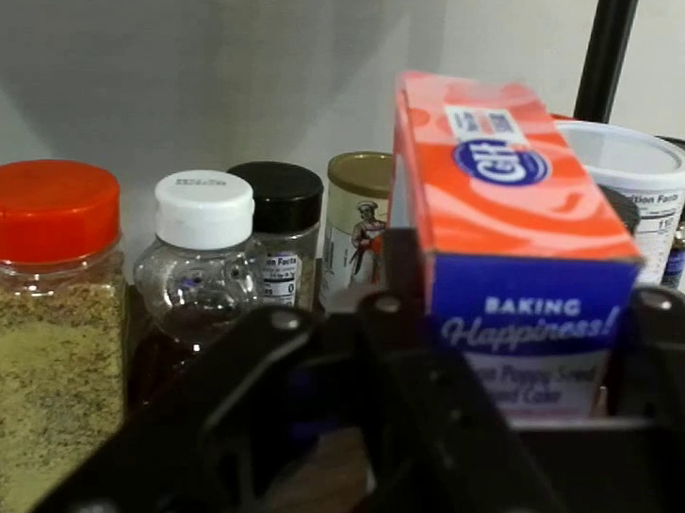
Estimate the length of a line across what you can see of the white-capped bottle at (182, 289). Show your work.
Actual span: about 5.3 cm
Edge pixels: (132, 287), (261, 293)
Span in pixels = sqrt((261 - 132)^2 + (293 - 287)^2) = 129 px
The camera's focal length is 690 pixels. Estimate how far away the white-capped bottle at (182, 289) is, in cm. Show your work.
Distance from the camera = focal length * actual span / span in pixels = 690 * 5.3 / 129 = 28.3 cm
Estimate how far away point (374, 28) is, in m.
0.612
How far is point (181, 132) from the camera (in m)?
0.578
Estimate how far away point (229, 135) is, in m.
0.596
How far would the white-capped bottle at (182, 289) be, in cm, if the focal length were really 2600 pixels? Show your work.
Distance from the camera = focal length * actual span / span in pixels = 2600 * 5.3 / 129 = 106.8 cm
